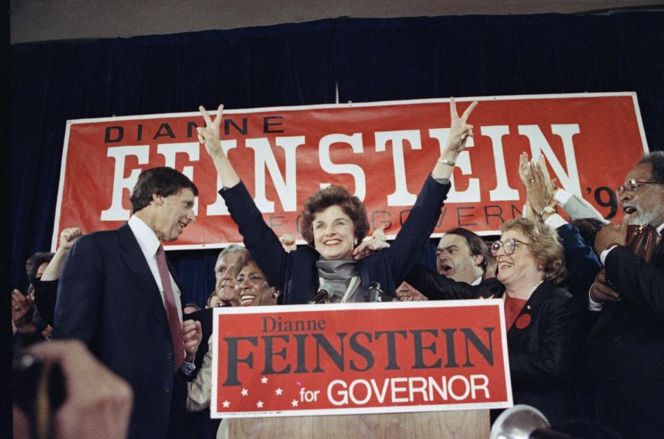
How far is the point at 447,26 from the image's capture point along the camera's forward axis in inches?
151

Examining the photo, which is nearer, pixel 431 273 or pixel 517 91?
pixel 431 273

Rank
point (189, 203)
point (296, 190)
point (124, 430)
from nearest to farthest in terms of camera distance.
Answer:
point (124, 430) < point (189, 203) < point (296, 190)

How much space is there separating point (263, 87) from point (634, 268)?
7.88 ft

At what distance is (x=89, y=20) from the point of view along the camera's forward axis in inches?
153

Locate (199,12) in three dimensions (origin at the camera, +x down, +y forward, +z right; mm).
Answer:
(-1244, 3879, -796)

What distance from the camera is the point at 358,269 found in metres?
2.14

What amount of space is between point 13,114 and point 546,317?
3.26 meters

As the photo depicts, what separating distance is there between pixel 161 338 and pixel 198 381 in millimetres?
312

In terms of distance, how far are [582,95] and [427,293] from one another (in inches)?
68.1

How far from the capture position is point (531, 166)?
2.78 metres

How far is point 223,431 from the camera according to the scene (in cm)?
196

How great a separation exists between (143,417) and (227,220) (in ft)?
5.11

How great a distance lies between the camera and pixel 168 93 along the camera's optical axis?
3766mm

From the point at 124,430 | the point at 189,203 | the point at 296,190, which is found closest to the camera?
the point at 124,430

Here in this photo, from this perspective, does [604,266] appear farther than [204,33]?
No

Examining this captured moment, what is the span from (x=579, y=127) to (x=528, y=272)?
1462 millimetres

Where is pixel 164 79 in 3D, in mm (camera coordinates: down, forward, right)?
(-822, 3809, -989)

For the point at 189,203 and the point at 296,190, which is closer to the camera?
the point at 189,203

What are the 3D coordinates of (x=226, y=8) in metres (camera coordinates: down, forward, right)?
(-1.26, 3.86, -0.63)

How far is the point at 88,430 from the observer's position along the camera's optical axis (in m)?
1.64

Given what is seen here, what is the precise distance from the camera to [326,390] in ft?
5.01

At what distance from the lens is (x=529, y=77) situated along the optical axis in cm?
369
